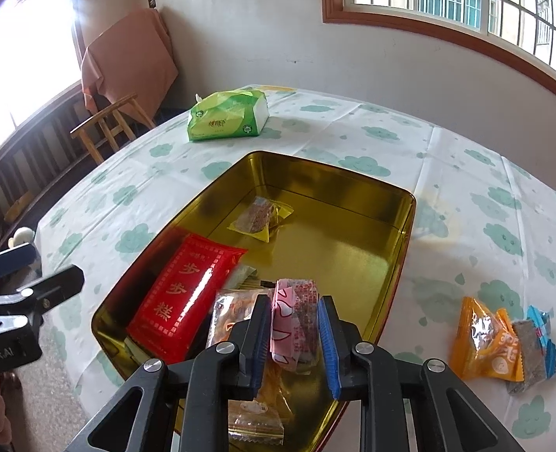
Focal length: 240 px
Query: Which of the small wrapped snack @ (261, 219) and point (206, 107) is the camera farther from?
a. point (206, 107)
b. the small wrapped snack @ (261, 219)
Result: a.
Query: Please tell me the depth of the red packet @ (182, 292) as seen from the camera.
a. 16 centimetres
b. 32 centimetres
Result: a.
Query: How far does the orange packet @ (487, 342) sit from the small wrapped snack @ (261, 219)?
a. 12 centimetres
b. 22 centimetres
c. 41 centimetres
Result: b.
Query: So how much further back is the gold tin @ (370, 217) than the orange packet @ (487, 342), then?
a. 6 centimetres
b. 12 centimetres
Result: b.
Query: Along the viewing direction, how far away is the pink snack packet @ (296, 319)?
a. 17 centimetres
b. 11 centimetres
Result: b.
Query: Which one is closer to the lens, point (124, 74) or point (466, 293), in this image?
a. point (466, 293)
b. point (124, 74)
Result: a.
